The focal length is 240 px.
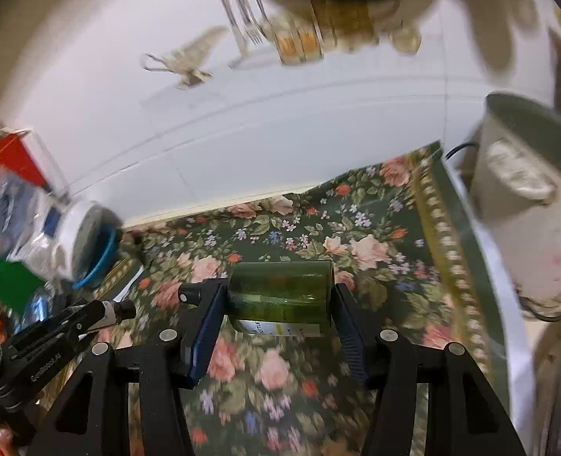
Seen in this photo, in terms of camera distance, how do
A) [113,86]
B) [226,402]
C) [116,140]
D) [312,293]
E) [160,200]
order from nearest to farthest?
[312,293]
[226,402]
[113,86]
[116,140]
[160,200]

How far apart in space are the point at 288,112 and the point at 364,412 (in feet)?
1.29

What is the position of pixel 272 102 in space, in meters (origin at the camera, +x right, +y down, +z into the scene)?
(-0.011, -0.182, 0.313)

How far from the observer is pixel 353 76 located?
0.886 ft

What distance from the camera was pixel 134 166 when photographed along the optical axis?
41.0 centimetres

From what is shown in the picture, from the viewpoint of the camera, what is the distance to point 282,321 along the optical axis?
0.11 m

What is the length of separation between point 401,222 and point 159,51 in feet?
1.42

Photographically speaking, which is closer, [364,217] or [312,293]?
[312,293]

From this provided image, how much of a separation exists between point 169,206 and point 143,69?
297 mm

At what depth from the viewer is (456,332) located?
20.0cm

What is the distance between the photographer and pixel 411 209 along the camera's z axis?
29.5 cm

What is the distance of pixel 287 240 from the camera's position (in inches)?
14.55

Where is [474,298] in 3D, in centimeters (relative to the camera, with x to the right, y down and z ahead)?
(23.0, 8.2, 20.3)

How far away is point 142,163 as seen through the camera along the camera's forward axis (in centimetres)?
40.5

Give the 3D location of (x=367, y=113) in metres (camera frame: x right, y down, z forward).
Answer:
(0.129, -0.169, 0.309)

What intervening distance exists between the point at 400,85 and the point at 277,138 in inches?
8.19

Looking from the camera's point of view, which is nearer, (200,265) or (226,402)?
(226,402)

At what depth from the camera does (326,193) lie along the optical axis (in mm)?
395

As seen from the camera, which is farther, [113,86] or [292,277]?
[113,86]

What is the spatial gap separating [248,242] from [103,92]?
0.39 metres

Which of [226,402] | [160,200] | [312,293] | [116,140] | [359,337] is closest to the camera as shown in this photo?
[359,337]

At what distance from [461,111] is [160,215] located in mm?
624

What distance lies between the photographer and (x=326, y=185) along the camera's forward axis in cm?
39.0
